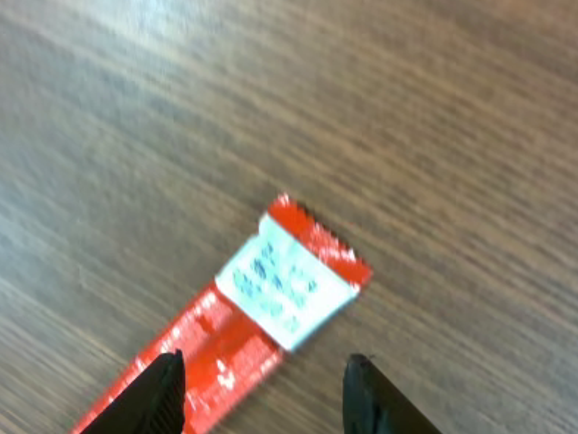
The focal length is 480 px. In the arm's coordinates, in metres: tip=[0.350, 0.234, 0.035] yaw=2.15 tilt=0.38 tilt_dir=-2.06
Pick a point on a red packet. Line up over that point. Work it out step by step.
Red packet: at (294, 275)
Spot straight below the gripper: (290, 315)
Error right in the picture ≈ 0.001 m
Error up in the picture ≈ 0.011 m
Picture right, in the arm's axes = (cos(yaw), sin(yaw)) = (cos(2.15), sin(2.15)) = (-0.547, 0.837)
Picture up, in the arm's axes = (-sin(yaw), cos(yaw)) = (-0.837, -0.547)
Move = error right · picture right + error up · picture up = 0.001 · (-0.547, 0.837) + 0.011 · (-0.837, -0.547) = (-0.010, -0.005) m
Target = tip + move = (0.350, 0.234) + (-0.010, -0.005) = (0.340, 0.229) m
Length of the move = √((-0.010)² + (-0.005)²) = 0.011 m
Lined up before moving (within 0.02 m)? 0.011 < 0.02, so yes
